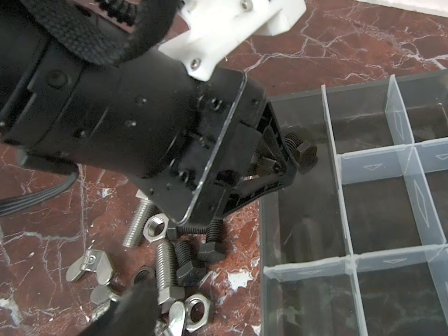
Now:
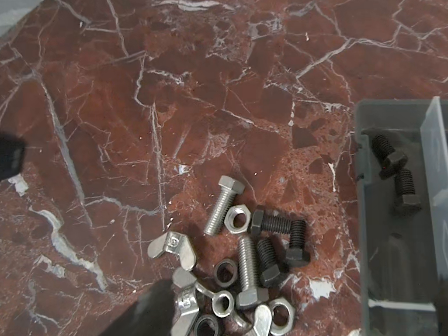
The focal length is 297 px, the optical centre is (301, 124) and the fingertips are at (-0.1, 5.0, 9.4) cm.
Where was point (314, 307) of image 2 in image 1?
[233, 298]
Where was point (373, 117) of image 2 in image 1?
[284, 115]
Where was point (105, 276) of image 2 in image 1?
[20, 310]
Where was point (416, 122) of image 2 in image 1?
[319, 114]
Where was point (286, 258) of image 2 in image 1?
[200, 253]
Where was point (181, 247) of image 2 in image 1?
[98, 263]
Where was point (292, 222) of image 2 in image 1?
[209, 220]
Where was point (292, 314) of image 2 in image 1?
[207, 307]
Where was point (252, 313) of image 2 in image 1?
[168, 313]
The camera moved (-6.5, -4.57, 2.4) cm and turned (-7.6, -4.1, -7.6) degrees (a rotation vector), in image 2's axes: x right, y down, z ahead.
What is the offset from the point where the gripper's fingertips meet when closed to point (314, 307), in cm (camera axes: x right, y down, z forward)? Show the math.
Match in image 1: (233, 298)
Lens distortion: small
Without the rotation = (233, 298) rotated by (7.6, 4.1, 7.6) degrees = (240, 238)
Parallax in x = 240 - 314 = -74 px
Pixels from centre = 240 - 301 = -61 px
Depth = (focal length × move right - pixels from centre × move ahead) / parallax = (297 × (-6.5) - (-61) × 2.4) / (-74) = (-1930.5 - (-146.4)) / (-74) = -1784.1 / (-74) = 24.1 cm
Right of the camera ≈ 1.1 cm
Down from the camera ≈ 13.9 cm
Offset = (right, down, depth) - fingertips = (1.1, 13.9, 24.1) - (-0.1, 5.0, 9.4) = (1.2, 8.9, 14.7) cm
Would closing now pinch that exact spot? no
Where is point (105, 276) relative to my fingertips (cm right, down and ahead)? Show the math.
Match in image 1: (20, 310)
Lens distortion: small
Without the rotation = (20, 310) rotated by (7.6, 4.1, 7.6) degrees = (56, 218)
Parallax in y = 218 - 276 = -58 px
Pixels from centre = 218 - 124 = 94 px
Depth = (focal length × move down - pixels from centre × move ahead) / parallax = (297 × (-4.57) - 94 × 2.4) / (-58) = (-1357.29 - 225.6) / (-58) = -1582.89 / (-58) = 27.3 cm
Right of the camera ≈ -18.0 cm
Down from the camera ≈ 13.1 cm
Offset = (right, down, depth) - fingertips = (-18.0, 13.1, 27.3) - (-0.1, 5.0, 9.4) = (-17.9, 8.1, 17.9) cm
Would closing now pinch that exact spot? no
